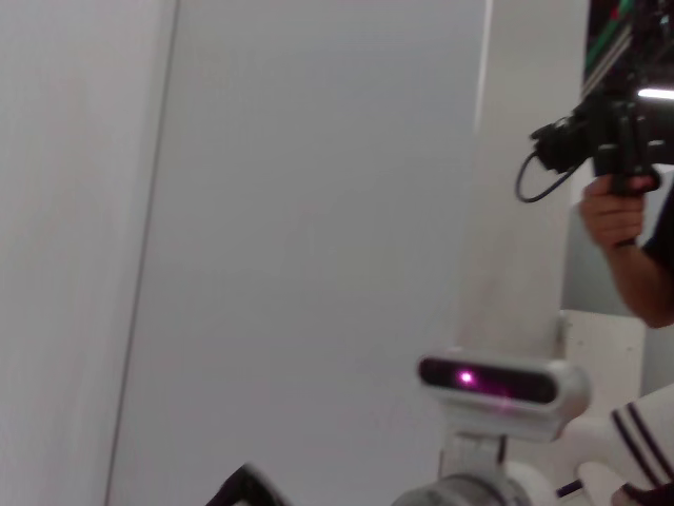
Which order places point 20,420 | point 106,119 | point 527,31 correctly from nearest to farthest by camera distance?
point 20,420 → point 106,119 → point 527,31

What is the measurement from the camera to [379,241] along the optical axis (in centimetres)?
73.2

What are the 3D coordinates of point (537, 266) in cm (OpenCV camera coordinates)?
(49.7, 2.5, 154.3)

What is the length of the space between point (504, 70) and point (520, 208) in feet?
1.129

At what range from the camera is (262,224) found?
2.494 feet

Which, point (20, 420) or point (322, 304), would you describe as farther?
point (322, 304)

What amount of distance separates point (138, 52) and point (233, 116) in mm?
128

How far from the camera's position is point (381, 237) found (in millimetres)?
732

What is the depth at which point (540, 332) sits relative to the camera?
1.535 meters

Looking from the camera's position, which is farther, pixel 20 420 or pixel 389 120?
pixel 389 120

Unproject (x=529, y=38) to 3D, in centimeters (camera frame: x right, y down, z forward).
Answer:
(49.0, -53.5, 159.2)

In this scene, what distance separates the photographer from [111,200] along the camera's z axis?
0.705 metres

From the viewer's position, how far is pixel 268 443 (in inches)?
28.54

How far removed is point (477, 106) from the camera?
746 millimetres

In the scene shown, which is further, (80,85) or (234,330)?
(234,330)

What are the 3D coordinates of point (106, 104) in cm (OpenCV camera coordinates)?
(-23.5, -15.9, 68.3)

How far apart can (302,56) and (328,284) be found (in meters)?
0.281

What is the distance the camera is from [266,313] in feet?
2.440

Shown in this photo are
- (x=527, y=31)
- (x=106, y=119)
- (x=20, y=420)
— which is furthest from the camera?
(x=527, y=31)

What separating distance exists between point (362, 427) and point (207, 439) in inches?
7.05

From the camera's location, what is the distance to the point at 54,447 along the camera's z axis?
25.05 inches

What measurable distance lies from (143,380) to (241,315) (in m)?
0.139

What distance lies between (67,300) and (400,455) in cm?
38.1
